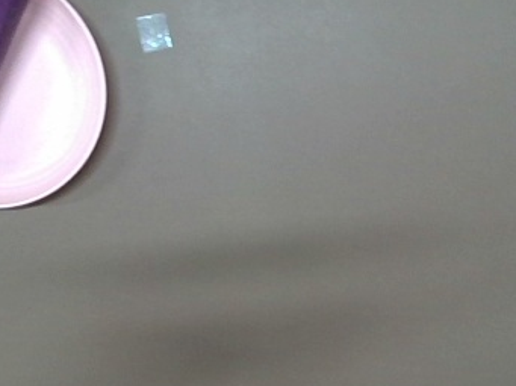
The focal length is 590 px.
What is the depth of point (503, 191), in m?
0.534
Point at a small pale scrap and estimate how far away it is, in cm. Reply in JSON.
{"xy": [153, 26], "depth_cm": 49.9}
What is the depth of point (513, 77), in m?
0.515
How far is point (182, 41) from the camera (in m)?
0.503
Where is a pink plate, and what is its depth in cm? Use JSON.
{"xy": [38, 132], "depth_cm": 51.0}
